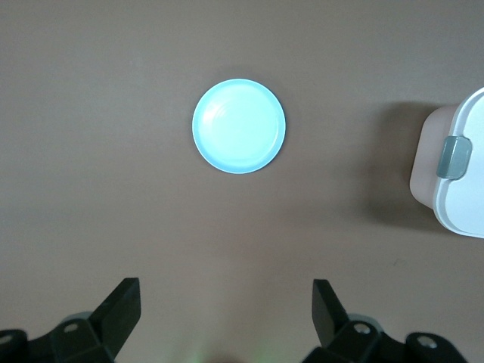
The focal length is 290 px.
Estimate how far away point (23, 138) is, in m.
0.623
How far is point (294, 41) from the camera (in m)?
0.563
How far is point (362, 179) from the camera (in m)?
0.608
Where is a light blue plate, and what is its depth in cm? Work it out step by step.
Location: (239, 121)
Edges: (239, 79), (239, 173)
Apparent size = 173 − 79 = 94 px
Physical size ≈ 18.4 cm
Depth = focal length × physical size / apparent size = 290 × 18.4 / 94 = 56.8 cm
